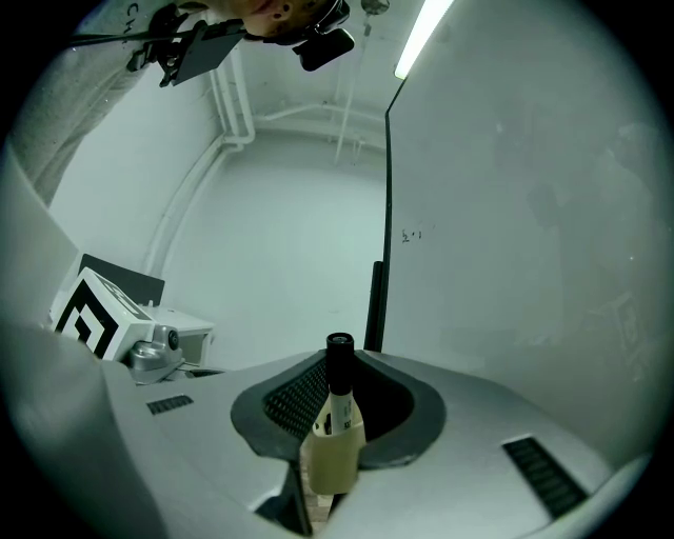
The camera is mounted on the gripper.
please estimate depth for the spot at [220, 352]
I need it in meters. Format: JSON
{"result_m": 1.19}

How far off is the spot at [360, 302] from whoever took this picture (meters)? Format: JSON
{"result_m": 1.52}

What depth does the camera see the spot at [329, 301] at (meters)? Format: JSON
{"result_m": 1.48}

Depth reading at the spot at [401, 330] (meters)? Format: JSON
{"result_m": 0.19}

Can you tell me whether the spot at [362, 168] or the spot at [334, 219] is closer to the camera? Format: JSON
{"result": "spot at [334, 219]"}

